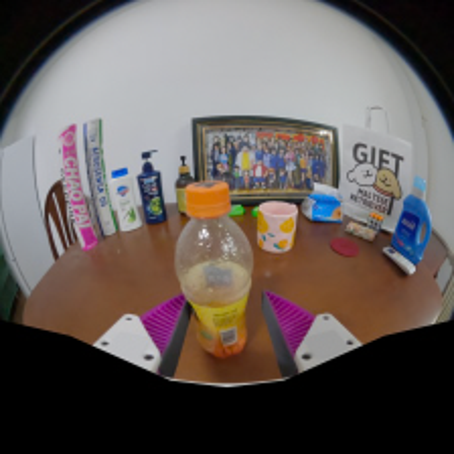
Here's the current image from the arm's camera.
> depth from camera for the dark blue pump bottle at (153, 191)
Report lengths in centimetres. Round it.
52 cm.
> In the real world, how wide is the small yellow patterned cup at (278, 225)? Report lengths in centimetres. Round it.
8 cm.
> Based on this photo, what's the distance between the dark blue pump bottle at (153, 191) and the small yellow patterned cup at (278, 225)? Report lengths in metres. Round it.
0.39 m.
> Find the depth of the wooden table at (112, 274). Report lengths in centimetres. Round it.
34 cm.
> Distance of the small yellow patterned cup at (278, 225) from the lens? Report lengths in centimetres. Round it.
37 cm.
